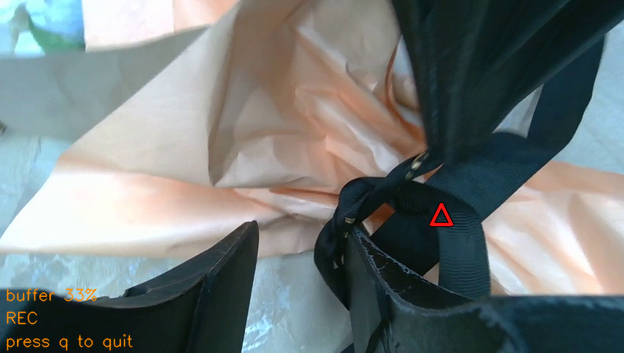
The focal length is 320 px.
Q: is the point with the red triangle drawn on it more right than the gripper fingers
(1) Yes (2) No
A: (1)
